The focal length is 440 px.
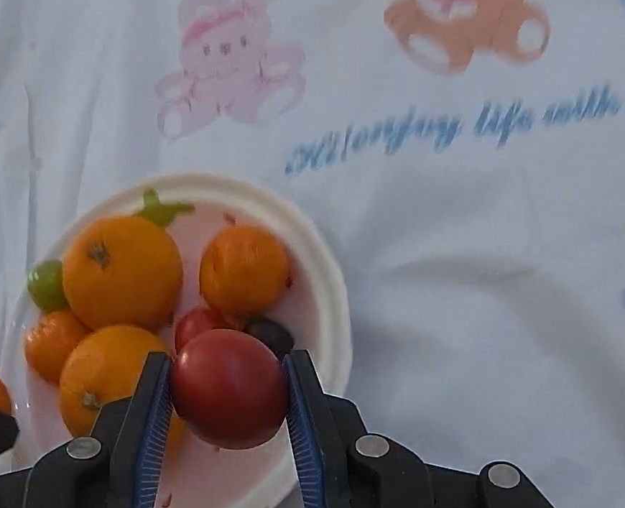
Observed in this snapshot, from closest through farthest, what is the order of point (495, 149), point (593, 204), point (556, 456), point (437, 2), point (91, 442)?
1. point (91, 442)
2. point (556, 456)
3. point (593, 204)
4. point (495, 149)
5. point (437, 2)

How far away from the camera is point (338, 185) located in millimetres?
221

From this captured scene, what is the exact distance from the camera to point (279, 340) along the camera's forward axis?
7.48 inches

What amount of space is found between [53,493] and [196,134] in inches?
9.61

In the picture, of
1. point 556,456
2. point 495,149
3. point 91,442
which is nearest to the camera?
point 91,442

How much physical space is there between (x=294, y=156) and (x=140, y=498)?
0.656ft

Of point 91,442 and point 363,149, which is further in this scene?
point 363,149

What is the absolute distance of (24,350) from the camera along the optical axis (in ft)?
0.650

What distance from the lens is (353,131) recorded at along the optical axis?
23.0cm

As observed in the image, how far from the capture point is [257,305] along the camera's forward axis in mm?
194

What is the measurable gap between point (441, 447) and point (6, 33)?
1.746 ft

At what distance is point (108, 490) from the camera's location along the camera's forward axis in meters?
0.066

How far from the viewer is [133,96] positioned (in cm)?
29.1

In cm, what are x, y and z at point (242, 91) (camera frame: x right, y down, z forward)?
(-4.3, -10.5, 27.1)

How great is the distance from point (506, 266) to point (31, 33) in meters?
0.489

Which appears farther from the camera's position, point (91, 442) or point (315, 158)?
point (315, 158)

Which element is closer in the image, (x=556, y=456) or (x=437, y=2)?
(x=556, y=456)

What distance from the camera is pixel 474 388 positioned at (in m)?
0.164

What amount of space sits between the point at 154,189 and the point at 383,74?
0.482 ft

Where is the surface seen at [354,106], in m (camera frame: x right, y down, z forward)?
(0.025, -0.080, 0.235)

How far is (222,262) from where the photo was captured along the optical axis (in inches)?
7.60

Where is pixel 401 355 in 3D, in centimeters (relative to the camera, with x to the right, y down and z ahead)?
(3.8, 4.1, 17.9)

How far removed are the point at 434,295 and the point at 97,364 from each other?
144 millimetres
